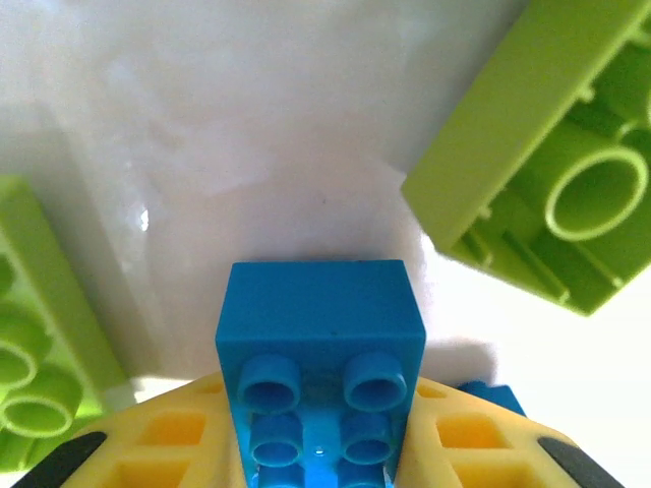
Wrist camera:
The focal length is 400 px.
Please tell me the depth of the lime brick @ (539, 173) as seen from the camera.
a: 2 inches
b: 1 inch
a
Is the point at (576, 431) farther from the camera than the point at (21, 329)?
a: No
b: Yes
b
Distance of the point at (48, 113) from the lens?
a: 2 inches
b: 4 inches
a
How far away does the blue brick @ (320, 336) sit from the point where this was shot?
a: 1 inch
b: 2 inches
b
